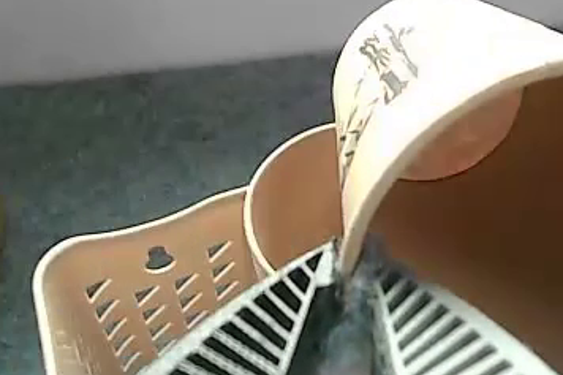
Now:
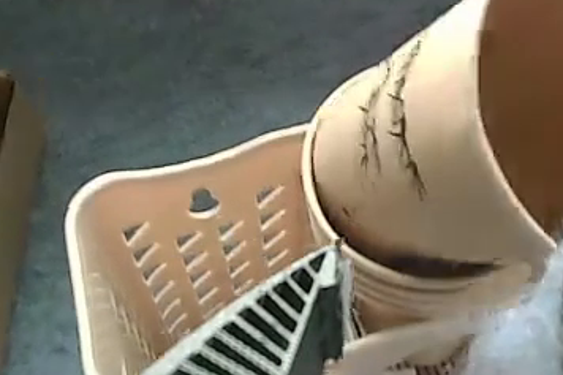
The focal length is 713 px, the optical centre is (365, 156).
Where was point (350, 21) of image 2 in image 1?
[292, 93]
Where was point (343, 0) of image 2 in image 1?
[286, 75]
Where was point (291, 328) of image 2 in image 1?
on the gripper
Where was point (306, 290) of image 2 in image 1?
on the gripper
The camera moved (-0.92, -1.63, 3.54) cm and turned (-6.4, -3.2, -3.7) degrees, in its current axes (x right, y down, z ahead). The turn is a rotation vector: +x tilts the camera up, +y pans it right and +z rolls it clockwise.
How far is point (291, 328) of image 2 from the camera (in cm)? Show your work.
Same point in image 1: it moves with the camera, so can't triangulate
Depth by eye: about 11.4 cm
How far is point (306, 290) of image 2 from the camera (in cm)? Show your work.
Same point in image 1: it moves with the camera, so can't triangulate
Depth by eye: about 12.4 cm
